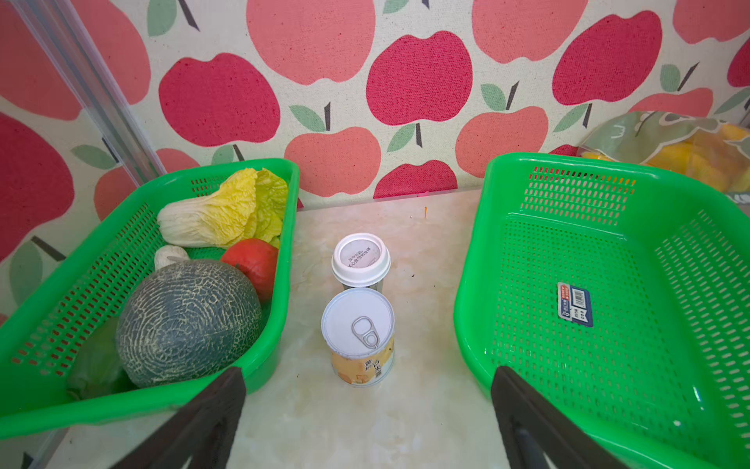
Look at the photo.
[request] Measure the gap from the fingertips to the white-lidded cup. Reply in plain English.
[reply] From the fingertips, the distance to the white-lidded cup comes to 8.5 inches.
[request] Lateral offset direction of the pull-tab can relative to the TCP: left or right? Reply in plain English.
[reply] The lateral correction needed for the pull-tab can is to the left.
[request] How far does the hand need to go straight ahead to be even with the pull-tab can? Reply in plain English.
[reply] Along the gripper's pointing direction, the pull-tab can lies ahead of the fingertips by 4.7 inches.
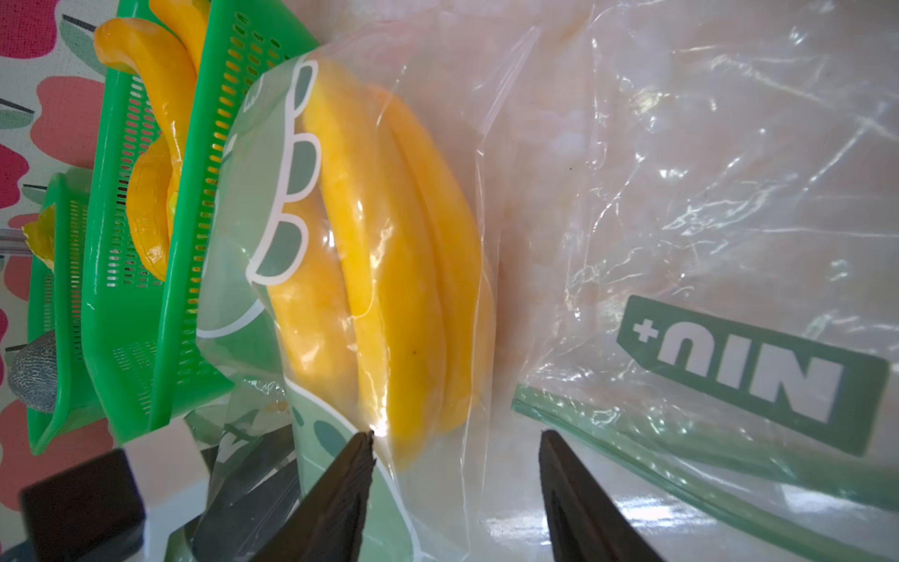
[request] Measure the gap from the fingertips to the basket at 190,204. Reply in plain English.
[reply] From the fingertips, the distance to the basket at 190,204 comes to 8.5 inches.
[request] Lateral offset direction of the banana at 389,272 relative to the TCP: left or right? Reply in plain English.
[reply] The lateral correction needed for the banana at 389,272 is to the left.
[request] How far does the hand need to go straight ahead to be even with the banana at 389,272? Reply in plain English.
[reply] Along the gripper's pointing direction, the banana at 389,272 lies ahead of the fingertips by 1.4 inches.
